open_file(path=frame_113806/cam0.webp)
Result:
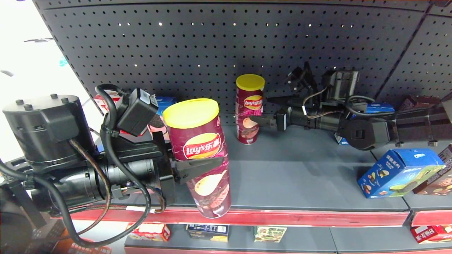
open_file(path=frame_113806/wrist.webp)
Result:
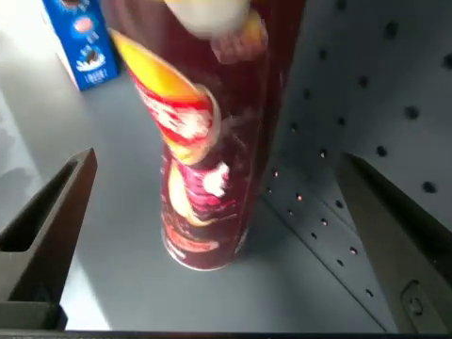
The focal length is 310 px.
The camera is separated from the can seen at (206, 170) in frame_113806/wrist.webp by 12.9 centimetres.
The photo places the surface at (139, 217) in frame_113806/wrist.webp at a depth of 24.8 centimetres.
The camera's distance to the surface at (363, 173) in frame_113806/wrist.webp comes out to 10.8 centimetres.
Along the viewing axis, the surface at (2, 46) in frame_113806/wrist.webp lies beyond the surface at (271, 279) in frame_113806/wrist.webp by 13.9 centimetres.
